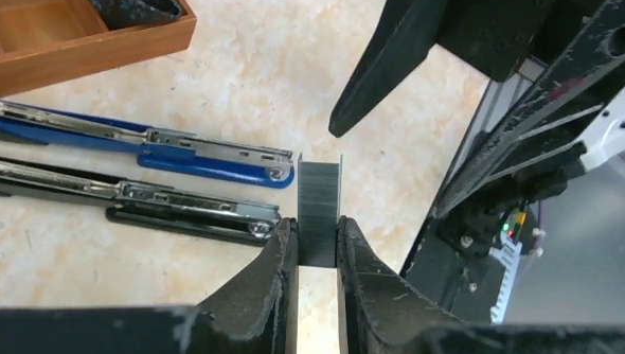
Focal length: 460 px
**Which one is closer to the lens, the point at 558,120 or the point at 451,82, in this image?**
The point at 558,120

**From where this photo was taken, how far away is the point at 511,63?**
19.6 cm

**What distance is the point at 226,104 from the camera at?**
48.5 cm

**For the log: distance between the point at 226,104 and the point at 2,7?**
21.8 cm

